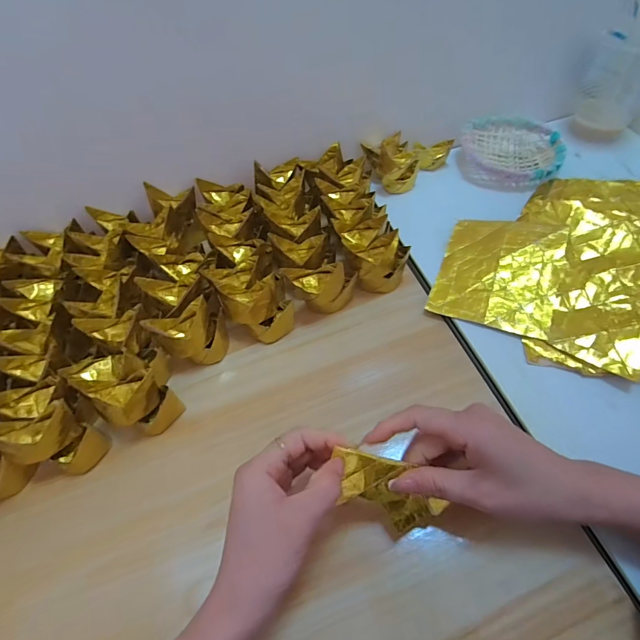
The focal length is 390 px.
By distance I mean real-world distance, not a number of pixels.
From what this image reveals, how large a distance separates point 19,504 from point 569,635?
0.418m

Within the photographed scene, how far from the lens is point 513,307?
363mm

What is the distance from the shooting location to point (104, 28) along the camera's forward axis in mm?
558

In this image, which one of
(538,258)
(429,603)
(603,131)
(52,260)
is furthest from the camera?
(603,131)

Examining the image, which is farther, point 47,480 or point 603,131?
point 603,131

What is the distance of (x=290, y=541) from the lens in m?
0.223

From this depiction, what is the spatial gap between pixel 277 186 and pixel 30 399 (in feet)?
1.062

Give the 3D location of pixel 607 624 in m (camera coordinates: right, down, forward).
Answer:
(0.183, 0.193, 0.247)

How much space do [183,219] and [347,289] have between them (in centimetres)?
21.2

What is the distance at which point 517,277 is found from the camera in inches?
14.83

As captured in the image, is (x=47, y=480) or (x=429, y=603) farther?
(x=47, y=480)

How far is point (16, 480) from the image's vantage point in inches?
13.12

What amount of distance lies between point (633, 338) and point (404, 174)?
29.9 cm

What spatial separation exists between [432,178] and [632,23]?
0.877ft

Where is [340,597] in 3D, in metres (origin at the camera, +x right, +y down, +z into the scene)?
(0.015, 0.188, 0.271)

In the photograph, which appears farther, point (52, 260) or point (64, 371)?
point (52, 260)

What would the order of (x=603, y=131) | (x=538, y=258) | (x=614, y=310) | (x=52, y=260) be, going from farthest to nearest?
(x=603, y=131), (x=52, y=260), (x=538, y=258), (x=614, y=310)

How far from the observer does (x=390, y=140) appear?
19.11 inches

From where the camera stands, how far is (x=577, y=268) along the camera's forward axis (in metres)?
0.366

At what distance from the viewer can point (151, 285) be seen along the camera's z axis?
0.384 metres

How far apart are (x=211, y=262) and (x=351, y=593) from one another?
31.9 centimetres

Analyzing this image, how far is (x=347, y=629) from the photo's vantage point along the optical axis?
263 mm

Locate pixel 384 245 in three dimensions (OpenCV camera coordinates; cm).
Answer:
(6.6, -7.6, 38.8)
